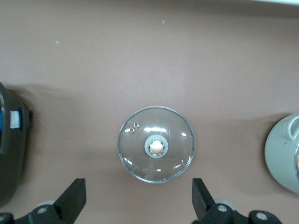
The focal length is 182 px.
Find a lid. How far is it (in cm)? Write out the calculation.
Location: (156, 145)
Endpoints: (129, 171), (183, 117)
Span in pixels = √((183 - 129)² + (171 - 117)²) = 76 px
True span ≈ 24.0 cm
Depth = focal length · true span / span in pixels = 182 · 24.0 / 76 = 57.5 cm
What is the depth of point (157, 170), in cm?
57.2
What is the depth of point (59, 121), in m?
0.565
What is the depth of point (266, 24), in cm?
57.1
